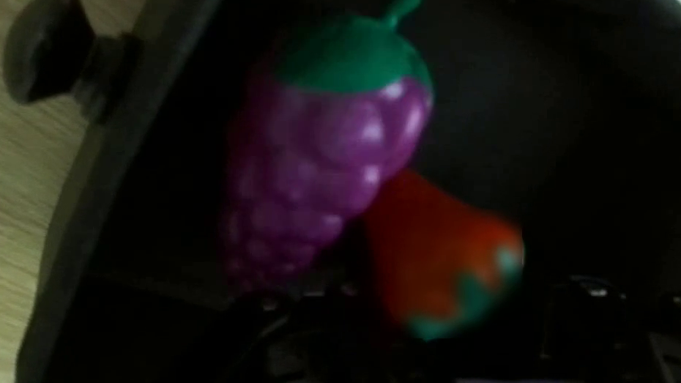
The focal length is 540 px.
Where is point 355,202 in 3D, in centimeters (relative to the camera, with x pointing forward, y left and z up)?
(12.4, -0.4, -0.3)

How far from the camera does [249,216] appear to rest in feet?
0.41

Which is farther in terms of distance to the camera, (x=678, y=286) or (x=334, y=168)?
(x=678, y=286)

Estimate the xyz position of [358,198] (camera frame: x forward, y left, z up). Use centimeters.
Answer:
(12.4, -0.4, -0.2)

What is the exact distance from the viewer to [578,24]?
0.15m

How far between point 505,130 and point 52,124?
5.44 inches

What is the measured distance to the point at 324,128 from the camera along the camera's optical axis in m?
0.12

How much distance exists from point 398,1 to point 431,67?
2.3 cm

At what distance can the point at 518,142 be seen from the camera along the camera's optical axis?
186mm

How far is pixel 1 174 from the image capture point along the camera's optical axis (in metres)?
0.15

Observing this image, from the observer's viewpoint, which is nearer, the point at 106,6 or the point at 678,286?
the point at 106,6

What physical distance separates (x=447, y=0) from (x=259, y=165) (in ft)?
0.26

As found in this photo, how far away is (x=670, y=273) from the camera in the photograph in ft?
0.58

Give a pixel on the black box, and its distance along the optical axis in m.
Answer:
(572, 101), 0.184 m

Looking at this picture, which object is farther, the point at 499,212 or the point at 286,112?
the point at 499,212

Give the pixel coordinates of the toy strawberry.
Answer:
(440,247)

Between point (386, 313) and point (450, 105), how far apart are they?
0.265ft

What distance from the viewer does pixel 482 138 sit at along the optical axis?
0.18 meters

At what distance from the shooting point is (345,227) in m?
0.13
